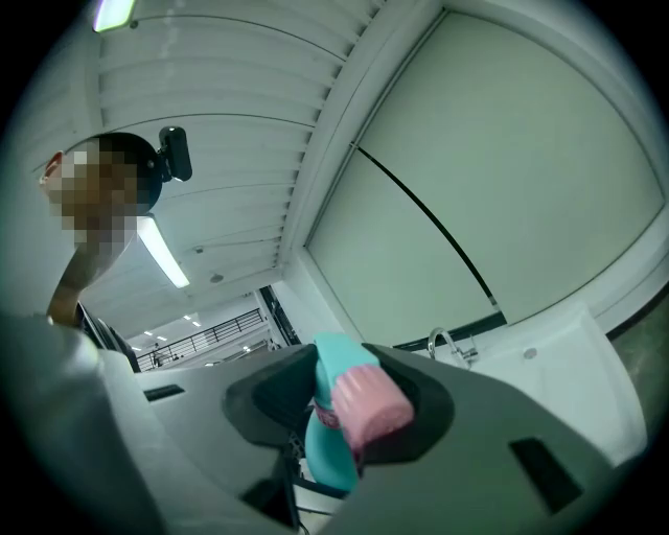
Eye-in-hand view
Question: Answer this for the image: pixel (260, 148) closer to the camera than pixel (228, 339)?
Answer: Yep

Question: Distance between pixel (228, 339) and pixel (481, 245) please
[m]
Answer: 7.81

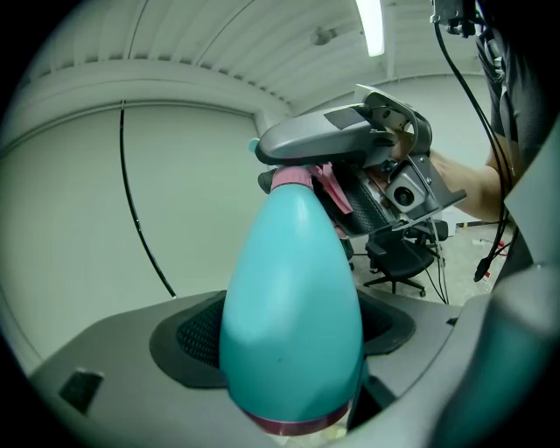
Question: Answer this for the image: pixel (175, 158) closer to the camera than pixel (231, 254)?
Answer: Yep

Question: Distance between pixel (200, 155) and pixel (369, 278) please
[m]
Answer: 2.55

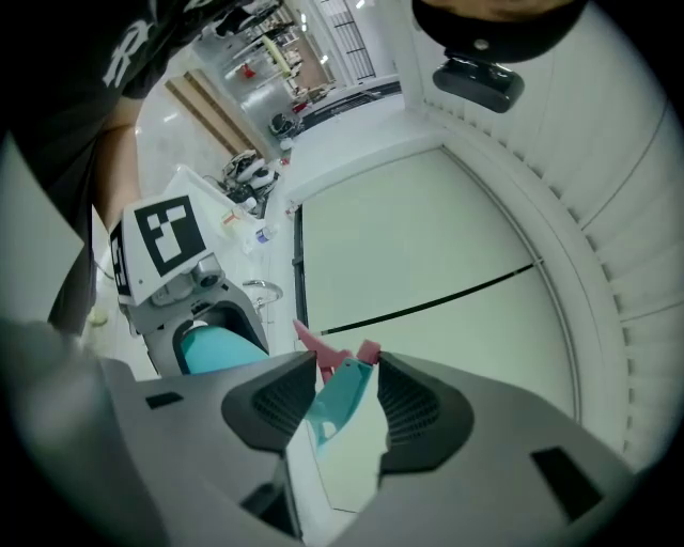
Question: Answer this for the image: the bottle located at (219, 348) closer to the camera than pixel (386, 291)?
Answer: Yep

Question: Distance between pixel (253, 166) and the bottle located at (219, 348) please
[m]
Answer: 2.49

